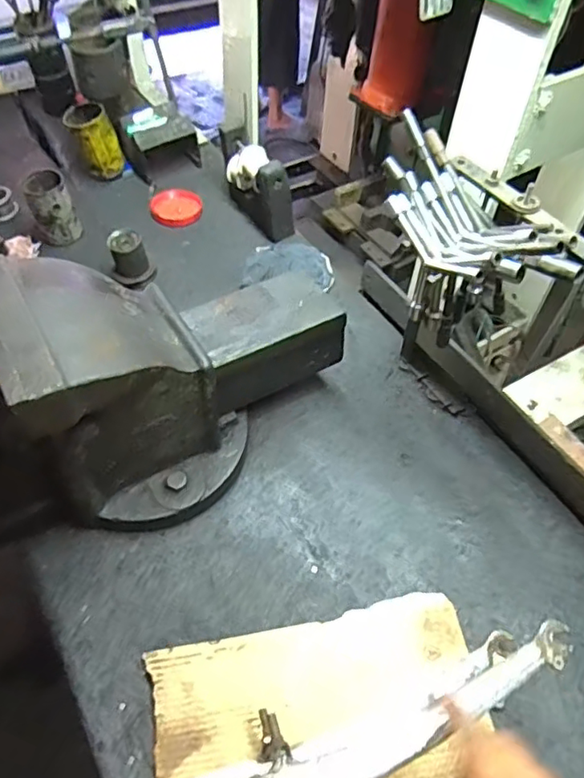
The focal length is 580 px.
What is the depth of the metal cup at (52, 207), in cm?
97.7
